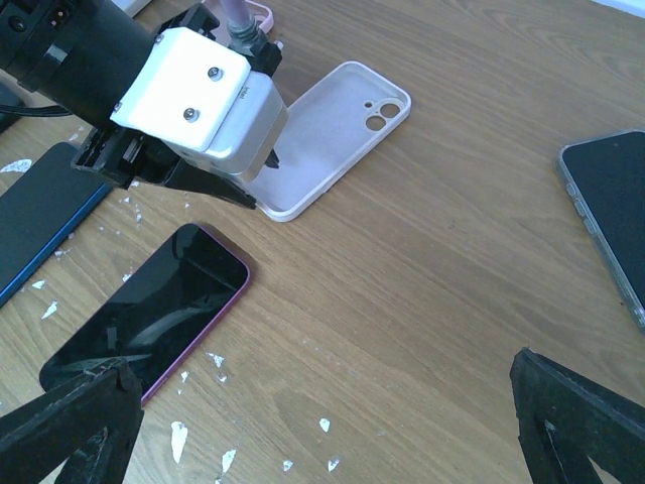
[INFO] camera depth of the case located at (x=333, y=132): 31.9cm
[INFO] depth at the spot at pixel (x=453, y=155): 30.6cm
[INFO] the spot at pixel (x=509, y=43) or the spot at pixel (x=515, y=441) farther away: The spot at pixel (x=509, y=43)
[INFO] estimated depth of the spot at pixel (x=161, y=446): 24.2cm
[INFO] range the case located at (x=333, y=132) to the spot at pixel (x=220, y=262): 13.8cm
